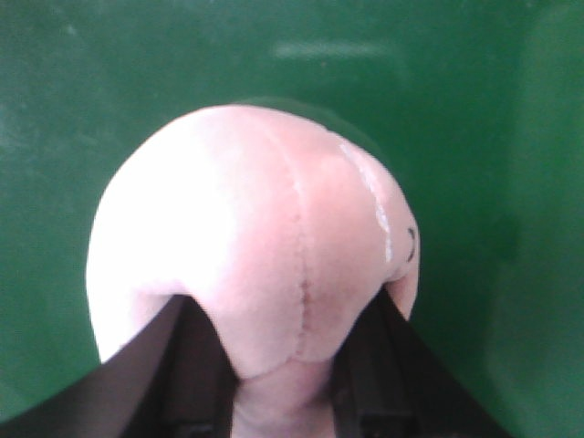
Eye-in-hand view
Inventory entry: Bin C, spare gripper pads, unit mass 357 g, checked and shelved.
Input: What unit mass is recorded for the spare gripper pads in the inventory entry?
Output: 357 g
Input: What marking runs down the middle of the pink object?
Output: A seam line
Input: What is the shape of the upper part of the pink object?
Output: Rounded, like a dome
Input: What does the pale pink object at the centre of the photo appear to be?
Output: It appears to be a soft plush item.
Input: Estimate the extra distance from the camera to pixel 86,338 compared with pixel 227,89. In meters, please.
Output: Roughly 0.031 metres.
